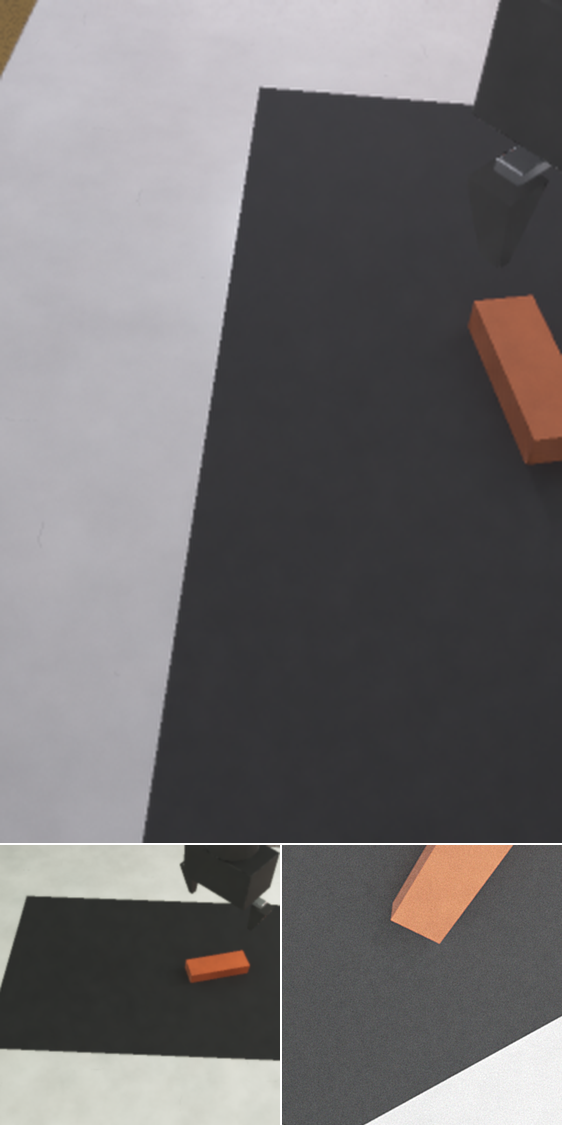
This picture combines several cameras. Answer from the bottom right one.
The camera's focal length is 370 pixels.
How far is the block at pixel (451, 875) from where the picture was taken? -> around 19.8 cm
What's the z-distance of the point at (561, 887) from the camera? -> around 22.3 cm
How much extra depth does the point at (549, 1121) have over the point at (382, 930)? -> around 17.2 cm
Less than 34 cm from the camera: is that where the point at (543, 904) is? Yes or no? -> yes
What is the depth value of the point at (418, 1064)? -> around 34.4 cm
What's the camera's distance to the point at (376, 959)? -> around 26.1 cm
